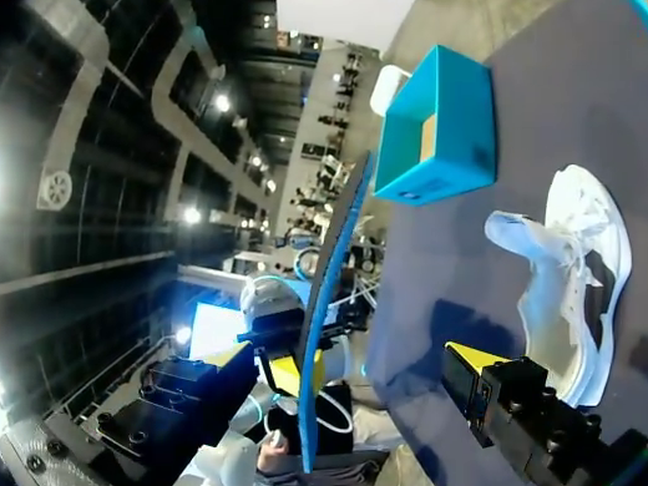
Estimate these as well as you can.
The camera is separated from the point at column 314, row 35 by 15.3 ft.
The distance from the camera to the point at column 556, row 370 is 0.6 ft.
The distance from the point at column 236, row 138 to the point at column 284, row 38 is 11.1 ft.
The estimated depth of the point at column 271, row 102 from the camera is 22.8 ft.
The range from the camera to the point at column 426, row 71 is 1.6 ft.
